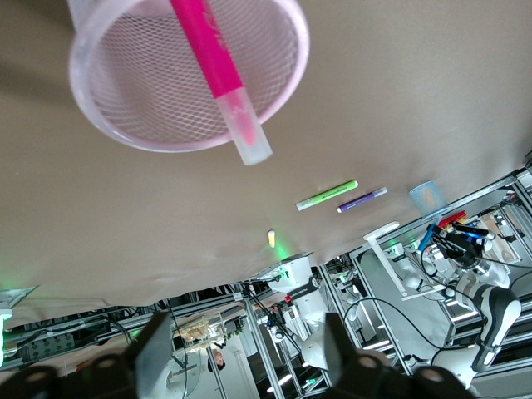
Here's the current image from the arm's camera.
wrist cam: the pink marker near <194, 14> above or below the jaws' center line, how far
Measure in cm.
Answer:
14.2 up
So is the pink marker near <194, 14> left of the fingers, or right of them?
Answer:
left
